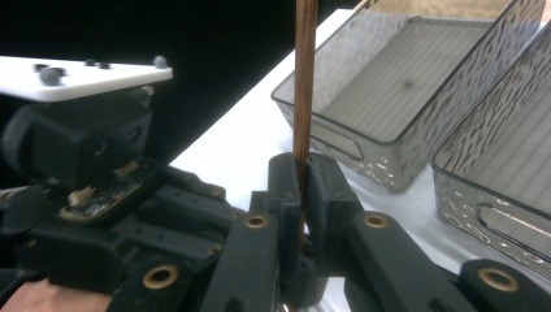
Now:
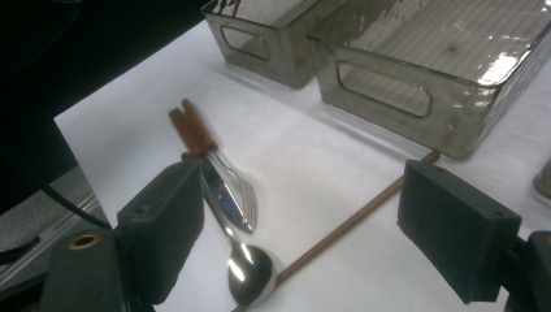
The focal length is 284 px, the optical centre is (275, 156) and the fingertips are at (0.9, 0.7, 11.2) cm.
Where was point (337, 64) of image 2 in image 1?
[479, 206]
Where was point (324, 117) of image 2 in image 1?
[445, 244]
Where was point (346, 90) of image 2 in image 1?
[488, 228]
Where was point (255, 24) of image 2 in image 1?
[352, 131]
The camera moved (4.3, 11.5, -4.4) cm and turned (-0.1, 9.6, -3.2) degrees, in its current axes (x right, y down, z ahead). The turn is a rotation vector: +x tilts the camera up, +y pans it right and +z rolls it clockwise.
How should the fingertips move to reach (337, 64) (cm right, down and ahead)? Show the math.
In image 1: (479, 206)
Lens distortion: small
With the camera's turn undone = (479, 206) rotated by (0.1, -9.6, 3.2) degrees = (411, 210)
Shift in y = 210 - 64 = 146 px
Pixels from centre = 210 - 156 = 54 px
Depth = (focal length * move down - pixels from centre * move ahead) / shift = (284 * 11.5 - 54 * (-4.4)) / 146 = (3266 - (-237.6)) / 146 = 3503.6 / 146 = 24.0 cm
Right of the camera = (x - centre x) * depth / focal length = (337 - 275) * 24.0 / 284 = 5.2 cm
Down from the camera = (y - centre y) * depth / focal length = (64 - 156) * 24.0 / 284 = -7.8 cm
Offset = (right, down, depth) - fingertips = (5.2, -7.8, 24.0) - (0.9, 0.7, 11.2) = (4.3, -8.5, 12.8) cm
Between the fingers? no
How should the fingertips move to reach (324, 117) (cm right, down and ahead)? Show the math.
In image 1: (445, 244)
Lens distortion: small
With the camera's turn undone = (445, 244) rotated by (0.1, -9.6, 3.2) degrees = (381, 244)
Shift in y = 244 - 117 = 127 px
Pixels from centre = 244 - 156 = 88 px
Depth = (focal length * move down - pixels from centre * move ahead) / shift = (284 * 11.5 - 88 * (-4.4)) / 127 = (3266 - (-387.2)) / 127 = 3653.2 / 127 = 28.8 cm
Right of the camera = (x - centre x) * depth / focal length = (324 - 275) * 28.8 / 284 = 5.0 cm
Down from the camera = (y - centre y) * depth / focal length = (117 - 156) * 28.8 / 284 = -4.0 cm
Offset = (right, down, depth) - fingertips = (5.0, -4.0, 28.8) - (0.9, 0.7, 11.2) = (4.1, -4.7, 17.6) cm
Between the fingers? no
